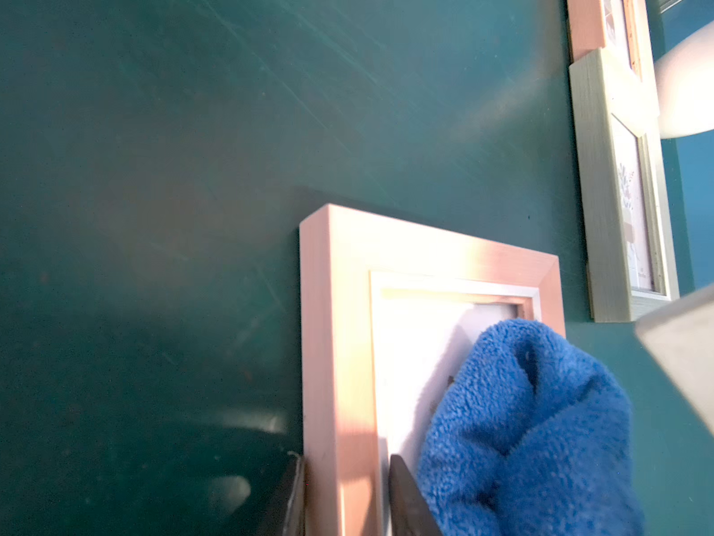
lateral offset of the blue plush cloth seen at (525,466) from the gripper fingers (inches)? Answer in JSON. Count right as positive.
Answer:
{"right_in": 2.1}
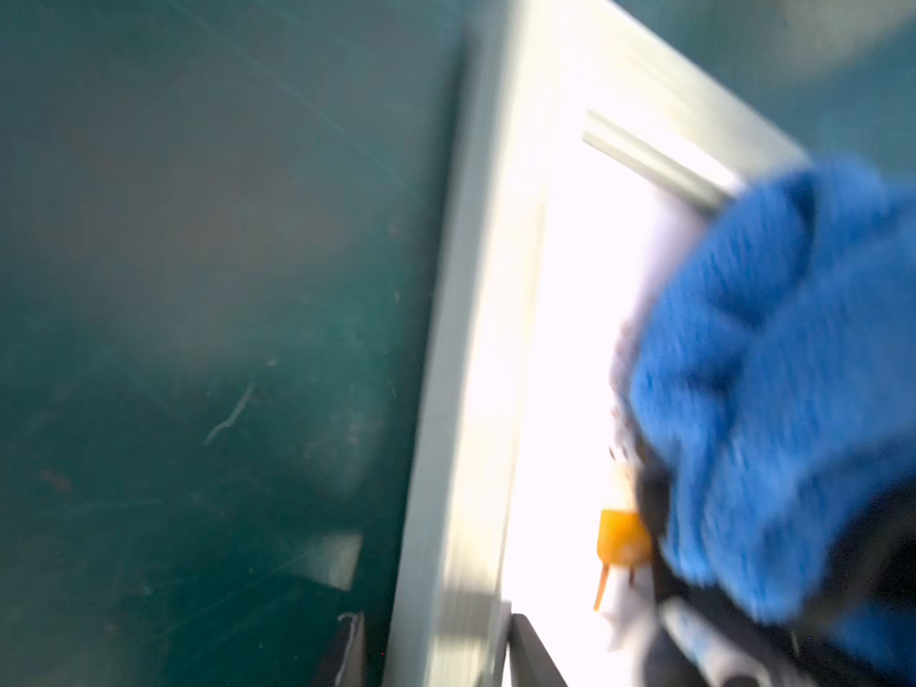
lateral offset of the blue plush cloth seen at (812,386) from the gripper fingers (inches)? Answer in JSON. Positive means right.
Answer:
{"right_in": 3.0}
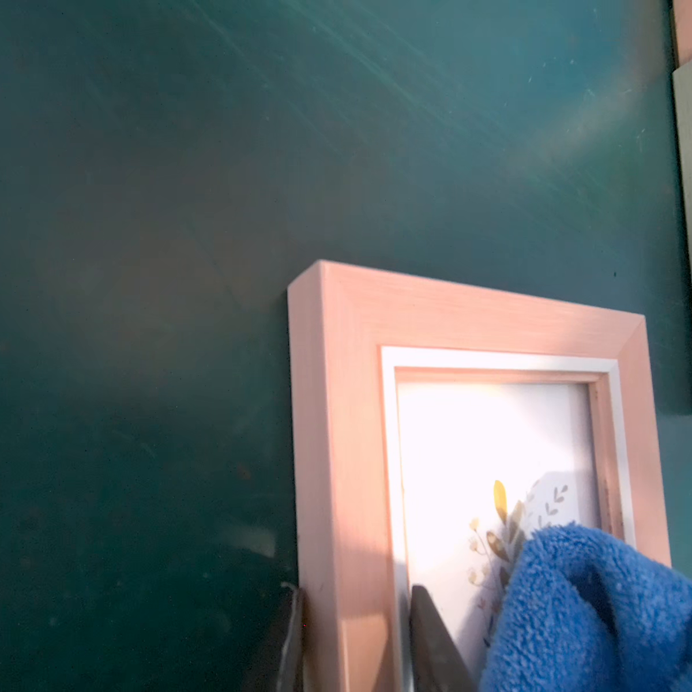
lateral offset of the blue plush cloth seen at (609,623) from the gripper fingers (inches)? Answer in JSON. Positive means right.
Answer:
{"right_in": 2.7}
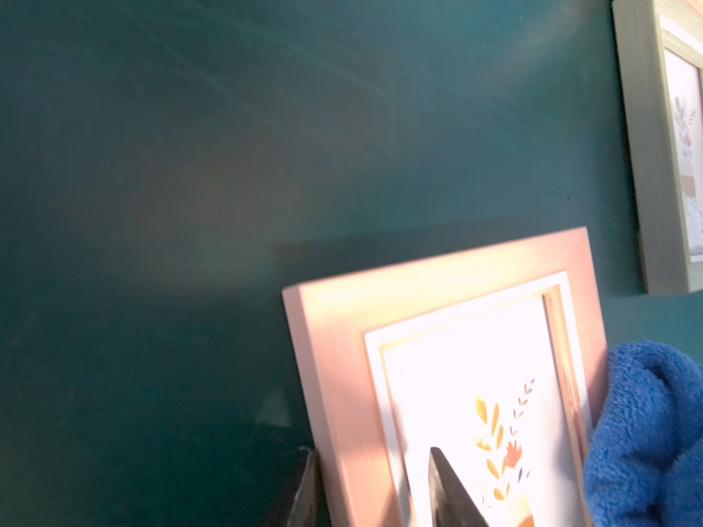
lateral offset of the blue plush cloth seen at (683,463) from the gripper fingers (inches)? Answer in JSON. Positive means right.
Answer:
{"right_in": 5.0}
